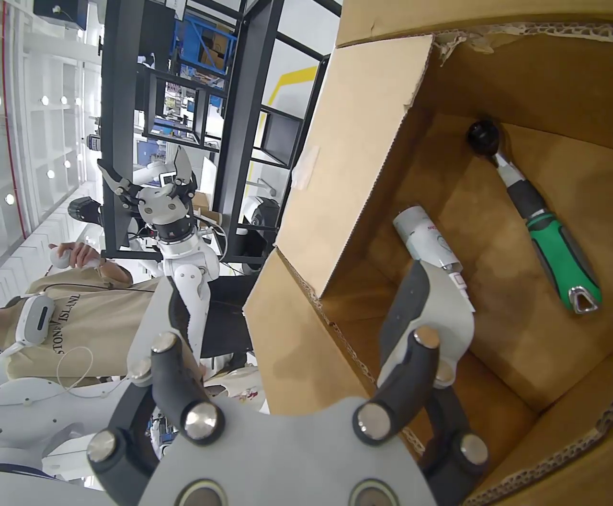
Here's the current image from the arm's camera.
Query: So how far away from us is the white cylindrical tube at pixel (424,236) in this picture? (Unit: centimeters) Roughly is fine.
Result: Approx. 27 cm.
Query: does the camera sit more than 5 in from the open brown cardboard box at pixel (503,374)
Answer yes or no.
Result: Yes.
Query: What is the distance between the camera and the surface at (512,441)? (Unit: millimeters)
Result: Approx. 161 mm.
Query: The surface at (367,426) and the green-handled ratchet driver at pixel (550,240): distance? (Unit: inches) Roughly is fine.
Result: Approx. 10 in.
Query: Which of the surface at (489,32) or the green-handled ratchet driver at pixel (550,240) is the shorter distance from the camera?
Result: The surface at (489,32).
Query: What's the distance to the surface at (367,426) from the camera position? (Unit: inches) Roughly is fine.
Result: Approx. 2 in.
